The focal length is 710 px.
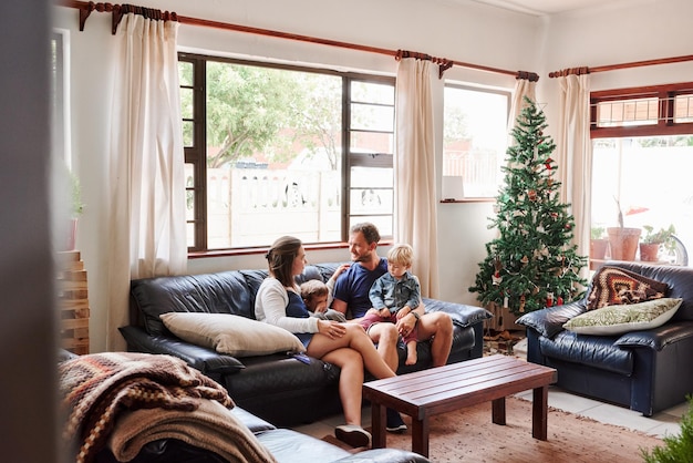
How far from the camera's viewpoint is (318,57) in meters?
5.18

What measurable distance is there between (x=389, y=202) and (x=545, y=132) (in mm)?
1862

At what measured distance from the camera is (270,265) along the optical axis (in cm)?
419

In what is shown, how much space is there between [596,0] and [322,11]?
2573 mm

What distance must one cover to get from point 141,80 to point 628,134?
165 inches

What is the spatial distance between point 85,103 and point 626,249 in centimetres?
467

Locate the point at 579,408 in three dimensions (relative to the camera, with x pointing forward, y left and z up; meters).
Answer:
(4.31, -1.42, -1.08)

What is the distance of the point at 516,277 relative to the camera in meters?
5.87

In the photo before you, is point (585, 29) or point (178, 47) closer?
point (178, 47)

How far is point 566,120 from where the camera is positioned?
21.0 ft

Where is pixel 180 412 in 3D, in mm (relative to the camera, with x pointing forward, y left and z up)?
(1728, 404, -442)

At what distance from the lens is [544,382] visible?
12.2 feet

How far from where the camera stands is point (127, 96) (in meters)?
4.16

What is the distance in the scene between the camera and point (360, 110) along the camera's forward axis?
220 inches

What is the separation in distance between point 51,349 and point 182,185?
14.2 ft

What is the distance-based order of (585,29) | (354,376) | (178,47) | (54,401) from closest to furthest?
1. (54,401)
2. (354,376)
3. (178,47)
4. (585,29)

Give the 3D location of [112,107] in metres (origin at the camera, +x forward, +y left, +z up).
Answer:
(4.18, 1.38, 0.73)

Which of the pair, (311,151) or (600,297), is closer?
(600,297)

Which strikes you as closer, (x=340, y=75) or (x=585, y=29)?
(x=340, y=75)

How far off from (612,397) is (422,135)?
2.44 m

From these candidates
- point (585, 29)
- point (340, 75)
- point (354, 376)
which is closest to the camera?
point (354, 376)

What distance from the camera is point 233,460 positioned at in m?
1.78

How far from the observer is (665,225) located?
240 inches
